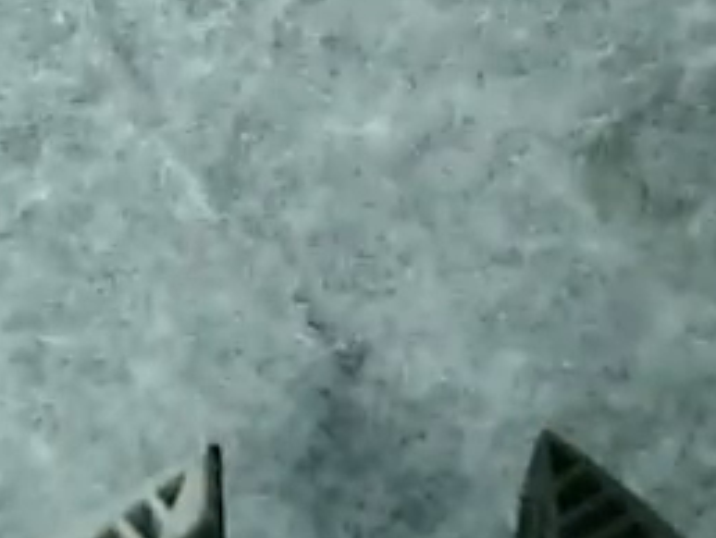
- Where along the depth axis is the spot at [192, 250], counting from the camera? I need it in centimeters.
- 14.8cm
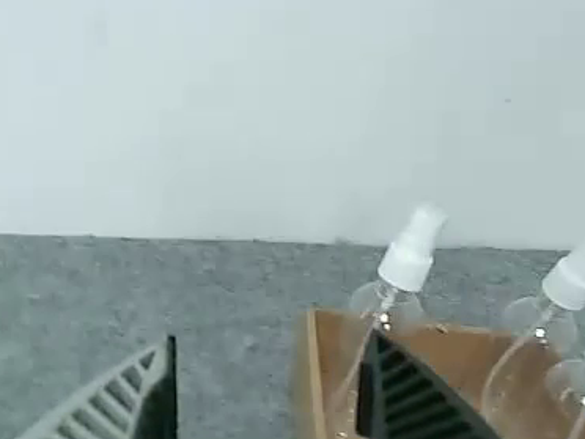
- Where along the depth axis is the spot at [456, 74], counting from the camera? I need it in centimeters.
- 47.8cm
